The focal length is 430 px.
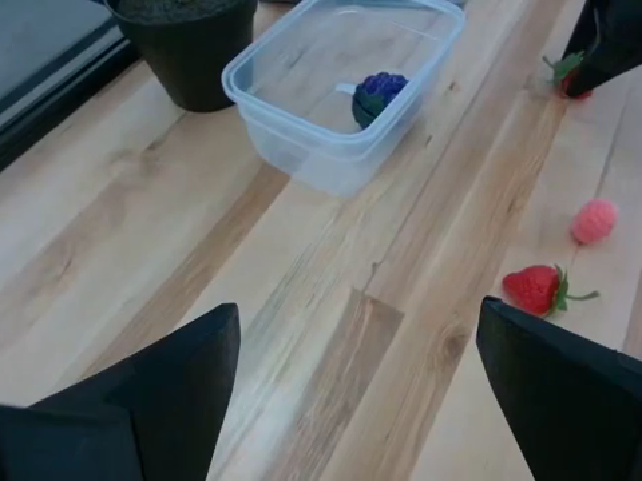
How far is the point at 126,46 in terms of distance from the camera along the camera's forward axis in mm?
433

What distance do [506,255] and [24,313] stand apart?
1.138 feet

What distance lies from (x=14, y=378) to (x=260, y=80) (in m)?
0.27

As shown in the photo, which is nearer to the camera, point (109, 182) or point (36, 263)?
point (36, 263)

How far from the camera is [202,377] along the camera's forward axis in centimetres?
8.1

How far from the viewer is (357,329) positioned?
0.950ft

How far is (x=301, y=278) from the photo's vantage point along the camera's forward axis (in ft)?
1.02

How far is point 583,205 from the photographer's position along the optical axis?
1.110 ft

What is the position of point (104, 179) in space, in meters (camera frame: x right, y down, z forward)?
(-0.183, -0.051, 0.363)

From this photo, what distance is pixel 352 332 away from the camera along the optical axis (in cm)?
28.9

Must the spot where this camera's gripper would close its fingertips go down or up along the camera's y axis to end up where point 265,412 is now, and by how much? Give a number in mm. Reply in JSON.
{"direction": "down", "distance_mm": 85}

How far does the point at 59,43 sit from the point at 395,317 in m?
2.21

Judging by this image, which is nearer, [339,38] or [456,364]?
[456,364]

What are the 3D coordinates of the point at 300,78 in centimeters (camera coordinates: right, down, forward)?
(-2.0, -15.9, 42.5)

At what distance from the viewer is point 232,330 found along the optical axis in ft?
0.32

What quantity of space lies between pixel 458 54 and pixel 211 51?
0.25 m

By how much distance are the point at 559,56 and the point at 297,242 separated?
13.14 inches

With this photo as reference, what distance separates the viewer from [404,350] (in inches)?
11.08

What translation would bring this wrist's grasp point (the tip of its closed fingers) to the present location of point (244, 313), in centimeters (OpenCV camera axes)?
(-6.2, 3.0, 18.8)

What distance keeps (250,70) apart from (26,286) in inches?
8.97

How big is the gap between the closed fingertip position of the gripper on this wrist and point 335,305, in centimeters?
19.1

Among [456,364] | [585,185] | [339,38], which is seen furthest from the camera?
[339,38]

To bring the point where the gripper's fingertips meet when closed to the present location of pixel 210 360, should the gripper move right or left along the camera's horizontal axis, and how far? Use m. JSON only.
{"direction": "left", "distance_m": 0.031}

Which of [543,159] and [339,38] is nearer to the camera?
[543,159]

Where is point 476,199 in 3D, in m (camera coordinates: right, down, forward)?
(0.123, -0.032, 0.344)

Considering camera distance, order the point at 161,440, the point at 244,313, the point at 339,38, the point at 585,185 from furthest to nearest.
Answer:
the point at 339,38 → the point at 585,185 → the point at 244,313 → the point at 161,440

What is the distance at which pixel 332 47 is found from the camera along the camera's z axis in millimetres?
449
